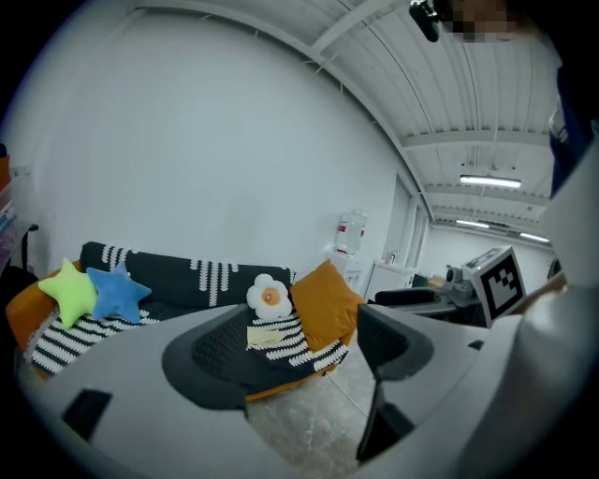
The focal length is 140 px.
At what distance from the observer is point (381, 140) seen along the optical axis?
1.69 metres

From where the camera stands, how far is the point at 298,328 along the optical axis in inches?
30.17

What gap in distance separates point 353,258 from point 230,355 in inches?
50.82

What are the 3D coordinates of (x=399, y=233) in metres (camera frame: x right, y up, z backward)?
(2.333, 0.124, -2.977)

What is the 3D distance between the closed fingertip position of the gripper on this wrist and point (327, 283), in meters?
0.78

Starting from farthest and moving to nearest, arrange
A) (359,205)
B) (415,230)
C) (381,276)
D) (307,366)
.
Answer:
(415,230) → (381,276) → (359,205) → (307,366)

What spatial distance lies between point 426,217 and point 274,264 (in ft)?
18.00

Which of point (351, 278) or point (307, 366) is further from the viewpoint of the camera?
point (351, 278)

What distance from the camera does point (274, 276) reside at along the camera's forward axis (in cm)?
104.3

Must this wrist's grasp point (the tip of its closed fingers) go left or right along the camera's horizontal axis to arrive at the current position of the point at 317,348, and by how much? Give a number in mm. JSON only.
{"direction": "right", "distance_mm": 77}

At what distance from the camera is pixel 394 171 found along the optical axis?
2034 millimetres

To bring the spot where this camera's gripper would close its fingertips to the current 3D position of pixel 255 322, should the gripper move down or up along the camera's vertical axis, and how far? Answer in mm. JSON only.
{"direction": "down", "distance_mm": 445}

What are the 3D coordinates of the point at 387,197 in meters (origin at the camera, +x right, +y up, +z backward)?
(1.347, 0.640, -1.978)

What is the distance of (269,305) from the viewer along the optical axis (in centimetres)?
85.8

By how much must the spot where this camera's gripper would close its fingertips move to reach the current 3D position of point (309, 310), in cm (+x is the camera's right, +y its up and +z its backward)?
(4.2, -36.8, -67.0)

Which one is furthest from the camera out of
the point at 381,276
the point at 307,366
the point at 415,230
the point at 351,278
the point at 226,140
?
the point at 415,230

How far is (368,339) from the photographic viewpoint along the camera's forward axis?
0.232ft

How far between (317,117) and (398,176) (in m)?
2.26

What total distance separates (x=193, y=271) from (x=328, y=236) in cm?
116.6

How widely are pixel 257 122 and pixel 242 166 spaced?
36.7cm

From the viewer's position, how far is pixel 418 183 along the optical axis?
259.9 centimetres

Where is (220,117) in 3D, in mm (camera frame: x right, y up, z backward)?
(-528, 798, -685)

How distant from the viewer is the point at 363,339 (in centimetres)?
7.5

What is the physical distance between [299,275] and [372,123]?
2.15 m

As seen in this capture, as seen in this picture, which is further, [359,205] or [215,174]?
[359,205]

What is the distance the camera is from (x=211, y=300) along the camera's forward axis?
0.76 metres
